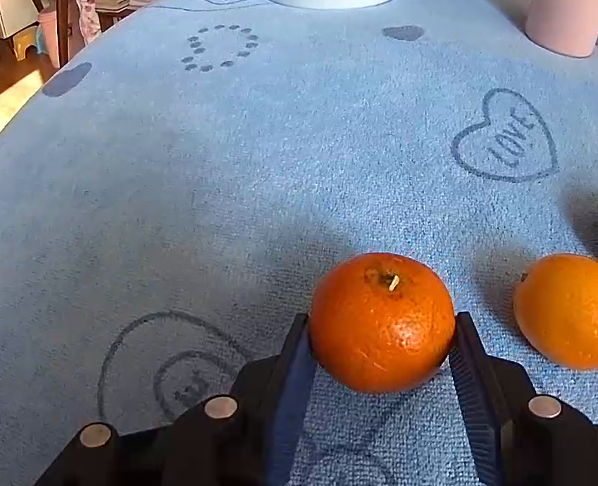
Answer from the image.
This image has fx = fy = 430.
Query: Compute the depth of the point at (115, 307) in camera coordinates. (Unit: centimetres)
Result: 14.8 cm.
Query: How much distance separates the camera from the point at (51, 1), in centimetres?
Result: 213.0 cm.
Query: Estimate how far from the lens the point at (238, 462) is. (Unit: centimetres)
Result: 7.2 cm.
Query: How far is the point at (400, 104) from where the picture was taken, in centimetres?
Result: 22.0 cm.
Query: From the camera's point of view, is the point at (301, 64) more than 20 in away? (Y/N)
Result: N.
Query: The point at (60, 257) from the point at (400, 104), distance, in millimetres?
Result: 183 mm.
